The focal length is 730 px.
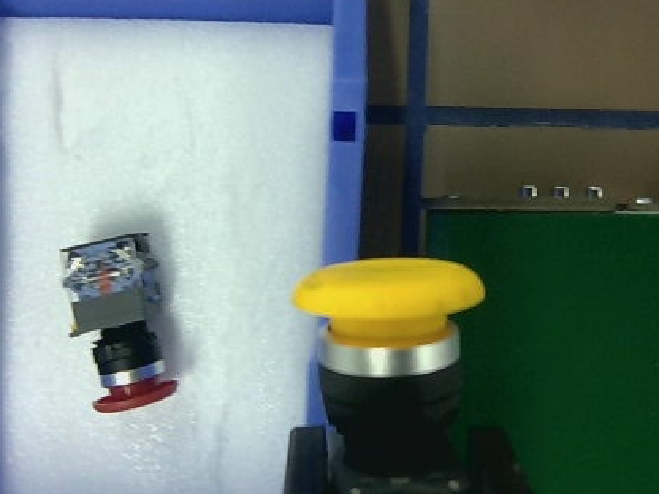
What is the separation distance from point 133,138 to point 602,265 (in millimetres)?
219

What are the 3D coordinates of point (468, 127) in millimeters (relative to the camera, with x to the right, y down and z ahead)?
(71, -62, 374)

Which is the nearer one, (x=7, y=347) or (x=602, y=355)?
(x=602, y=355)

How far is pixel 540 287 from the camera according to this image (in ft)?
1.00

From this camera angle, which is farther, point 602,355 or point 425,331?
point 602,355

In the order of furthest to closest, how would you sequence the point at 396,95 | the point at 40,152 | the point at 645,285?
the point at 396,95
the point at 40,152
the point at 645,285

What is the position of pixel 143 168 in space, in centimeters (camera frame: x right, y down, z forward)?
(-8.8, -3.7, 34.8)

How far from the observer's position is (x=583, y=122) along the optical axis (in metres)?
0.37

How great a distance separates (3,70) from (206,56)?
9.8 centimetres

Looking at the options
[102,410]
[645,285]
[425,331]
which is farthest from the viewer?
[102,410]

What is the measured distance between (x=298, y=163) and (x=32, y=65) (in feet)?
0.44

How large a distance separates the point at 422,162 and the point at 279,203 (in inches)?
3.15

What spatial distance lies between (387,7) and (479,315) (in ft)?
0.55

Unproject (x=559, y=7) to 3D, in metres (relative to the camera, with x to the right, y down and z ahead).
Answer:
(0.118, -0.123, 0.369)

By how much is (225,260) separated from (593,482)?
188mm

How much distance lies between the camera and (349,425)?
147 mm

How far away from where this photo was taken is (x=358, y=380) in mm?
143

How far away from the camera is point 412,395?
0.14 m

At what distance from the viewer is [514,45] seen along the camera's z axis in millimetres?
371

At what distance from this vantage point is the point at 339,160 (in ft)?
0.79

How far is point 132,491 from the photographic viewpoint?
360 mm

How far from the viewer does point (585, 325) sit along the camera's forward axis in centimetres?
30.7
